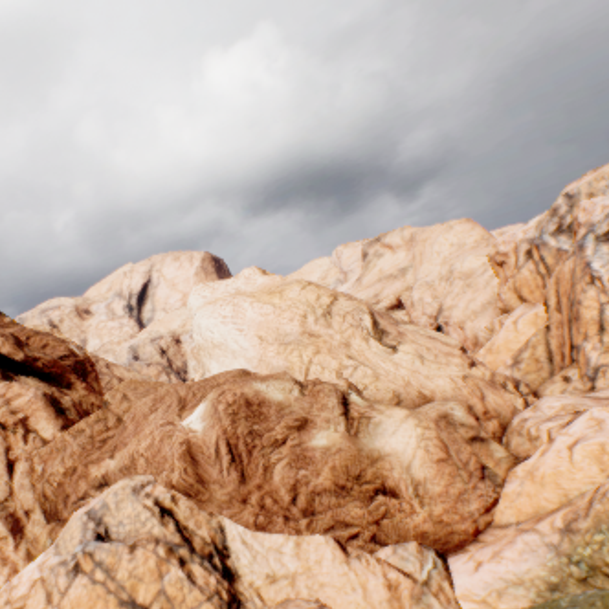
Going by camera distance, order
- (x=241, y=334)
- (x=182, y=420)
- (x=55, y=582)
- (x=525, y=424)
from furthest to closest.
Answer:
(x=241, y=334)
(x=525, y=424)
(x=182, y=420)
(x=55, y=582)

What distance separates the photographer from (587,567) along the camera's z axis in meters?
25.6

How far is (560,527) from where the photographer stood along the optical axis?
26.6 m

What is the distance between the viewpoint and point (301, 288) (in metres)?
40.5

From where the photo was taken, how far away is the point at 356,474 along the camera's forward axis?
29297 millimetres

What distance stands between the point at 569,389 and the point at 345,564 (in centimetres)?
2392

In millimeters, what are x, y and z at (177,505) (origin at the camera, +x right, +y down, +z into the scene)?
(-6160, 9689, 26841)

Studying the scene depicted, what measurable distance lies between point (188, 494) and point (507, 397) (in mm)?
21928

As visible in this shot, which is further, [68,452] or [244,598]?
[68,452]

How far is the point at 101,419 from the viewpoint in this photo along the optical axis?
35.8 meters

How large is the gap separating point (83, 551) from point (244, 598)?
24.1 feet

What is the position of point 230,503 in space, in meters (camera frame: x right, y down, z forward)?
(-3.70, 9.73, 27.58)

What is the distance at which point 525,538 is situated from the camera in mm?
27948

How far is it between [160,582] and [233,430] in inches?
309

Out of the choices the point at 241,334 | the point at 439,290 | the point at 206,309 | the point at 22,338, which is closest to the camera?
the point at 241,334

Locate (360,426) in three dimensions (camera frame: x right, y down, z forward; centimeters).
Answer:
(269, 652, 3104)

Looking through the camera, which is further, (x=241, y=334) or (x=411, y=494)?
(x=241, y=334)

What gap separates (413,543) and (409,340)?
1493 cm

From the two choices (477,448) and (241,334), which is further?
(241,334)

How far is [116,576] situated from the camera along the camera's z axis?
77.0 feet

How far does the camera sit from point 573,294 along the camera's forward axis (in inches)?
1839

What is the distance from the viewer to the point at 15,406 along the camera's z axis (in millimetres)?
36070

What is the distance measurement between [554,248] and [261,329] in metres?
31.9
